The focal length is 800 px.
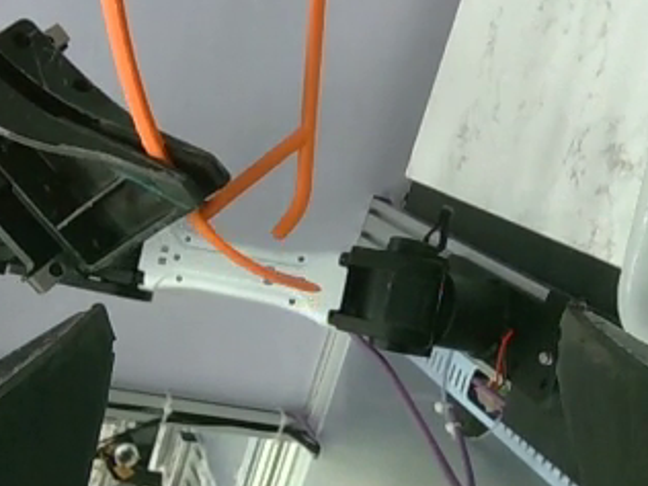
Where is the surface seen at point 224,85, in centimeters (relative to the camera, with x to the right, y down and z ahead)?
(-10.8, -17.3, 87.4)

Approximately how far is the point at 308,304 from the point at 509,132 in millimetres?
268

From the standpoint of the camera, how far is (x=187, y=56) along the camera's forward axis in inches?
33.54

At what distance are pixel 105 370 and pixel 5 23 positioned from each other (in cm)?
72.6

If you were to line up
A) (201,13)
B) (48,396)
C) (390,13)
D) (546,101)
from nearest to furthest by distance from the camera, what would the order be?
(48,396), (546,101), (201,13), (390,13)

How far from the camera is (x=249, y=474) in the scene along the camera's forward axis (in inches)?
42.37

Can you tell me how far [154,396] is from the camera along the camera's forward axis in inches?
36.06

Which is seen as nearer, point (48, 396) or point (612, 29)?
point (48, 396)

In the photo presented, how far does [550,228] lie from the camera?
2.166ft

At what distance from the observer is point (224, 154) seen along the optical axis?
0.89m

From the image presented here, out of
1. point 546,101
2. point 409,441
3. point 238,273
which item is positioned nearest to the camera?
point 238,273

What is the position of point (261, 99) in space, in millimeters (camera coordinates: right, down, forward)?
(-69, -160, 892)

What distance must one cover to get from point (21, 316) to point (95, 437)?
0.77 metres

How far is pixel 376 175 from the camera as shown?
965mm

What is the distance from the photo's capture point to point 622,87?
61.6cm

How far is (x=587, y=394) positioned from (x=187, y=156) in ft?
0.65

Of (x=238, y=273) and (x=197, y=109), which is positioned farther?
(x=197, y=109)

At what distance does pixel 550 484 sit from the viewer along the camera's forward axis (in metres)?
0.59

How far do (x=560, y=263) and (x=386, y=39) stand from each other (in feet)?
1.31

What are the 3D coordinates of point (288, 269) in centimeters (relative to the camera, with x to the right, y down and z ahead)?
(-2.7, 2.0, 62.2)

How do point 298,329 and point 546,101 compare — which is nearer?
point 546,101

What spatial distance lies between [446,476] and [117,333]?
1.313 feet

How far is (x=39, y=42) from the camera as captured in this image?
333mm
